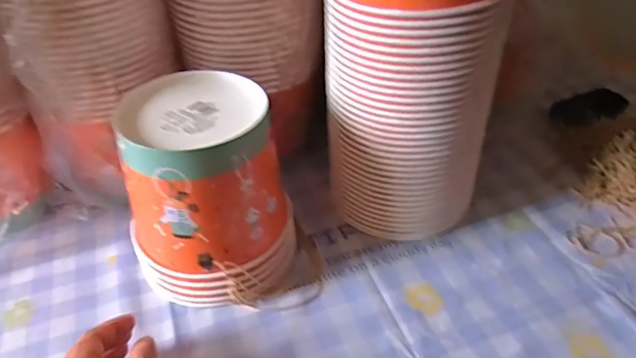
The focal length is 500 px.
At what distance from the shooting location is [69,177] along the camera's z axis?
53.5 cm

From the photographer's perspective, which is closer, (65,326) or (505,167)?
(65,326)

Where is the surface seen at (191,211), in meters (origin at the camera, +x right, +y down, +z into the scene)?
(-0.108, 0.028, 0.424)

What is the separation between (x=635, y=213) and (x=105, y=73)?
586mm

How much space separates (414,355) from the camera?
44.8 centimetres

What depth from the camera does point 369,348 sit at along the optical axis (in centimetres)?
45.5

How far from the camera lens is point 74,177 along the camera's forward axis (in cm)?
53.4

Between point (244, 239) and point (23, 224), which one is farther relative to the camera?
point (23, 224)

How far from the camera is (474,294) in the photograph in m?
0.496

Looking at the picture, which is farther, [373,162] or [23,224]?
[23,224]

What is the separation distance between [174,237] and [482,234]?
13.03 inches

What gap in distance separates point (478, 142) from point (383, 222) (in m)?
0.132

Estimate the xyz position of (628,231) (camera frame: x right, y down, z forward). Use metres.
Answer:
(0.348, 0.059, 0.556)

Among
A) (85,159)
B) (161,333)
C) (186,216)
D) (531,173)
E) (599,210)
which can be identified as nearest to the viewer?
(186,216)

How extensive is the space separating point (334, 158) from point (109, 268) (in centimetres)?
27.4

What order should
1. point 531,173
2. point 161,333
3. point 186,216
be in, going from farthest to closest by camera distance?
point 531,173
point 161,333
point 186,216

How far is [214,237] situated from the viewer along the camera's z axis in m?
0.440

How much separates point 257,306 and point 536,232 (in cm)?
31.8

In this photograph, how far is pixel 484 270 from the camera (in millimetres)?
520

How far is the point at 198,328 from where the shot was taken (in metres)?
0.476

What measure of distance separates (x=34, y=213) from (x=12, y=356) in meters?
0.182

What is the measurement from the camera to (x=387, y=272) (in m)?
0.521

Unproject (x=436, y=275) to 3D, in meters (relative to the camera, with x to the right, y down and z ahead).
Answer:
(0.123, 0.100, 0.516)
